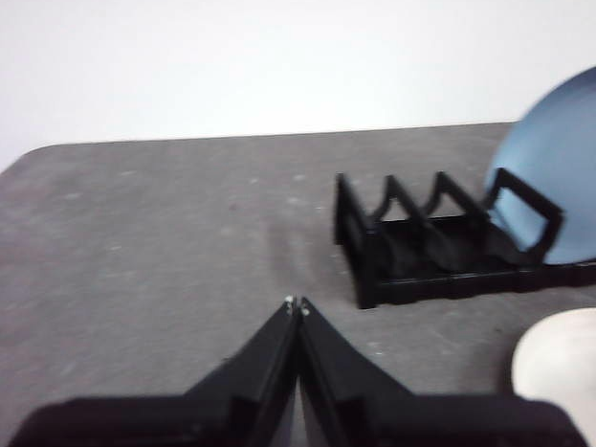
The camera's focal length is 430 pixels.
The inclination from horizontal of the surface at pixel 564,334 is 47°.
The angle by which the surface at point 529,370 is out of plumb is 41°.
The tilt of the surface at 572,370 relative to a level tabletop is 9°.
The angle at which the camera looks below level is 30°.
